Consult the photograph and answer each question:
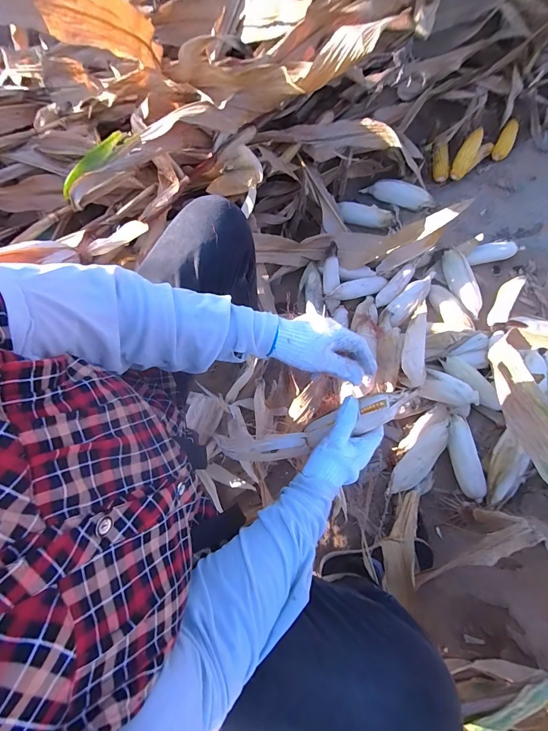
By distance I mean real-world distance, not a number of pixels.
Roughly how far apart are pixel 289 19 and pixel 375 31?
47.7 cm

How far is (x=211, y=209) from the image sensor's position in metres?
0.510

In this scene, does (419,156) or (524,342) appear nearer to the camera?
(524,342)

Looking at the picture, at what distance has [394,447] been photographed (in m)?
0.860

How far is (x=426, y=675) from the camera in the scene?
31.4cm

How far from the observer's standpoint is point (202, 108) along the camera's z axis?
67.3 centimetres

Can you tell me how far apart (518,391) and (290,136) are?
811mm

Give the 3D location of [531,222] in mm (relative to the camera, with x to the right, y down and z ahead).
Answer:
(817, -452, 1070)

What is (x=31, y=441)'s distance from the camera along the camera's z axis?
0.217 meters

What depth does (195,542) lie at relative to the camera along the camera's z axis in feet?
1.273

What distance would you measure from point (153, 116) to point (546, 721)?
4.298ft

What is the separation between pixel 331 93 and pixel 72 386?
1.134 meters

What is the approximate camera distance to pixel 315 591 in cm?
37.7

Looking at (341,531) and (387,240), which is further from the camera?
(387,240)

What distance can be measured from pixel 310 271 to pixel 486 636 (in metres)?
0.934

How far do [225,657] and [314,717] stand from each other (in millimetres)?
101

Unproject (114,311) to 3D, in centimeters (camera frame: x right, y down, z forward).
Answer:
(-16.7, -5.7, 35.3)

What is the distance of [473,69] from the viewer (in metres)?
1.045

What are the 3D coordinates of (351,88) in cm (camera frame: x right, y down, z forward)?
(21.8, -78.0, 95.0)

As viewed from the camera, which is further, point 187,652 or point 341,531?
point 341,531

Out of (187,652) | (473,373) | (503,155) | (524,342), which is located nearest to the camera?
(187,652)

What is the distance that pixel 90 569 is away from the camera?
0.226 meters

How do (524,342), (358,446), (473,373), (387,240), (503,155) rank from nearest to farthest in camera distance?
(358,446) < (524,342) < (473,373) < (387,240) < (503,155)
